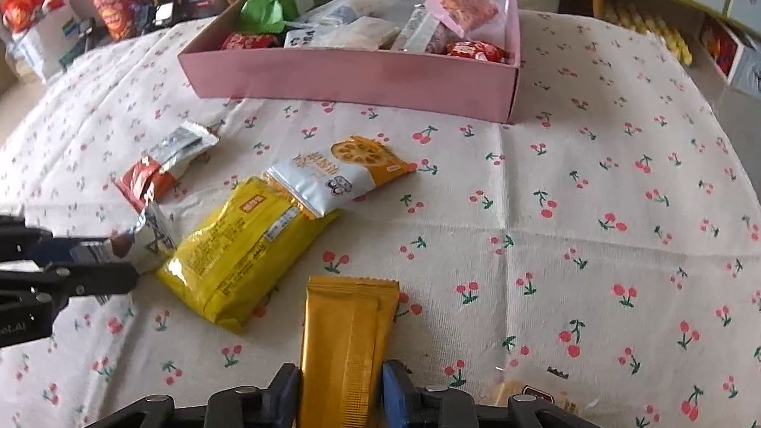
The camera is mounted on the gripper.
To slide the cherry-print cloth at <590, 248> away from the centre of the photo, which side of it should I push, right or left?
Options: right | left
=> left
If the image is split into two equal columns numbered 0 and 1 from the right, which holds the yellow pack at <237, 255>, column 0 or column 1?
Options: column 1 | column 0
=> column 1
